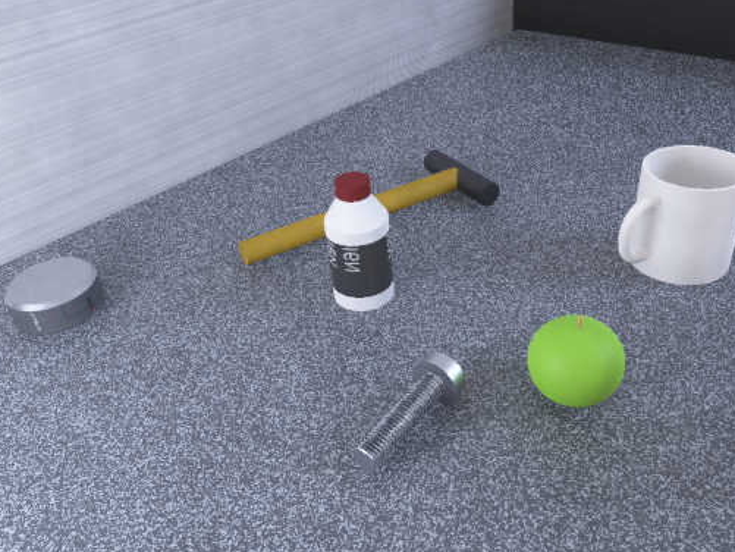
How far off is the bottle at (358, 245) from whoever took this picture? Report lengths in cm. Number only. 57.5
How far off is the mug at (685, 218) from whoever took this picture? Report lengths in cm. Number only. 57.2
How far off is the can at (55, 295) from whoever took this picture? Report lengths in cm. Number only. 61.5
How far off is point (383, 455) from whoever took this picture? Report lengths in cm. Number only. 45.5
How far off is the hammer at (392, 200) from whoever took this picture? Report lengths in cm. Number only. 73.7
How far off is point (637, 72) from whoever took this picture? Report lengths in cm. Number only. 103.7
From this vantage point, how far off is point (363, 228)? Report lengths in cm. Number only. 56.9
